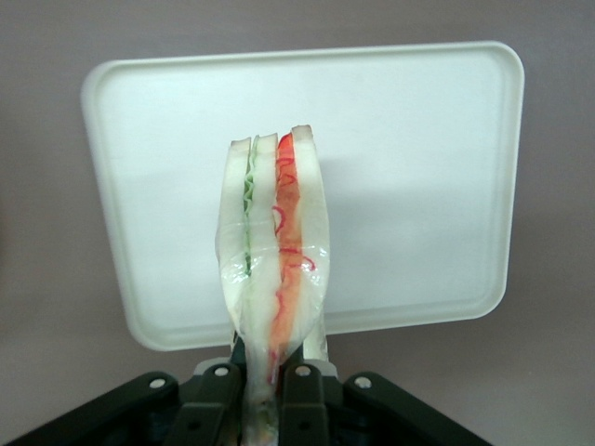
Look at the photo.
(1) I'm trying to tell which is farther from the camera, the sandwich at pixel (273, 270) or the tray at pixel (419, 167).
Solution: tray
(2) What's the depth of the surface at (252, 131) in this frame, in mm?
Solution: 319
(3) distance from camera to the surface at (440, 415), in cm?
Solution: 9.6
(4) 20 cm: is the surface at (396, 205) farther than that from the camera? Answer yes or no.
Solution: yes
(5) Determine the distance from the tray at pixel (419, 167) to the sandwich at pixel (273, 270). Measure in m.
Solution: 0.247
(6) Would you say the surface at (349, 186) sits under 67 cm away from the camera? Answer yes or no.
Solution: yes
